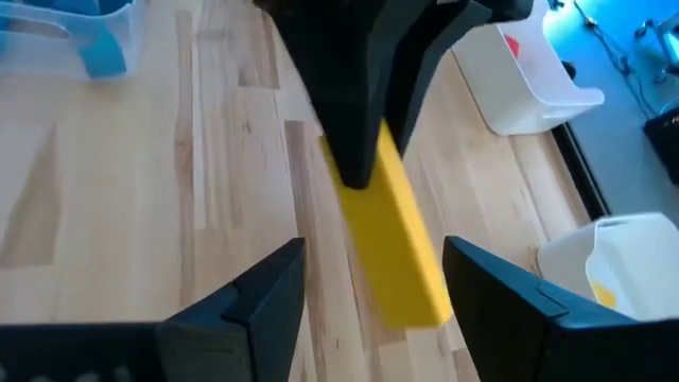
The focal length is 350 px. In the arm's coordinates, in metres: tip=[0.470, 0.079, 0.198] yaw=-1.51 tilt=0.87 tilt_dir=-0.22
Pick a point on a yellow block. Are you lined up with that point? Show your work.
Yellow block: at (387, 229)
Spot straight below the gripper: (281, 319)
Offset right in the picture ~ 0.013 m
Offset up in the picture ~ 0.016 m
Picture right, in the arm's axes = (cos(yaw), sin(yaw)) = (cos(-1.51), sin(-1.51)) = (0.061, -0.998)
Picture up, in the arm's axes = (-sin(yaw), cos(yaw)) = (0.998, 0.061)
Move = offset right * picture right + offset up * picture up = 0.013 * (0.061, -0.998) + 0.016 * (0.998, 0.061) = (0.017, -0.012) m
Goal = tip + move = (0.470, 0.079) + (0.017, -0.012) = (0.487, 0.067) m
Distance to move = sqrt(0.017**2 + (-0.012)**2) = 0.021 m
Lined up (within 0.02 m)? 0.021 >= 0.02, so no
